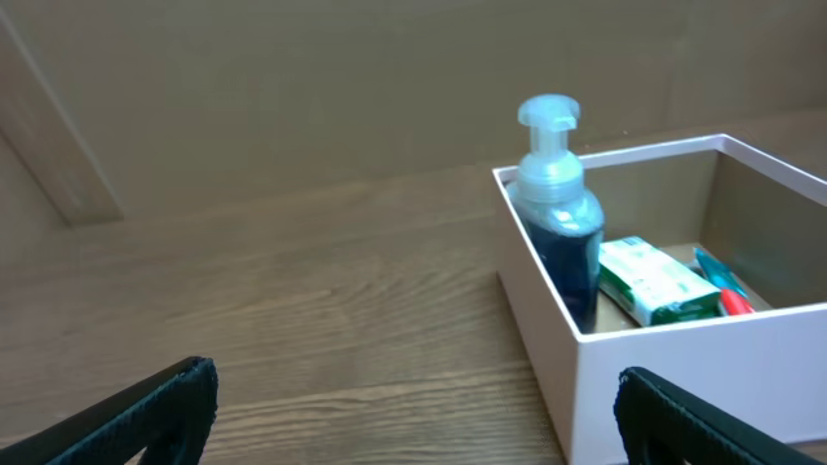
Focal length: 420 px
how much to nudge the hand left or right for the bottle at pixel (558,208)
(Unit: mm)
Right: 91 mm

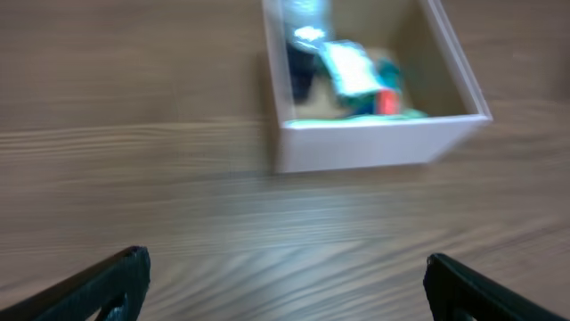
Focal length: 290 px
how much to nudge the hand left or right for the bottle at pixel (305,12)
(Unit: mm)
Right: 18 mm

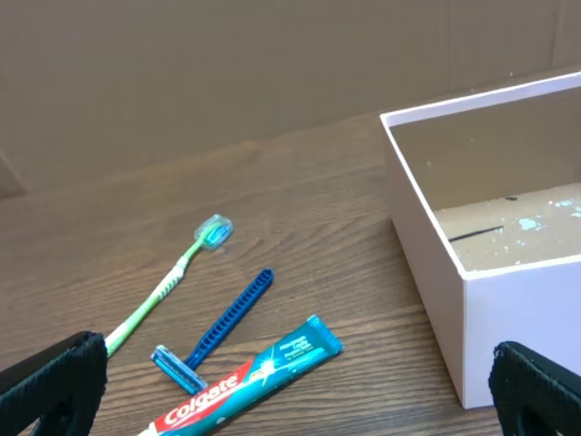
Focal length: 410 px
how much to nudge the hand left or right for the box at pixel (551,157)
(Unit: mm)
Right: 217 mm

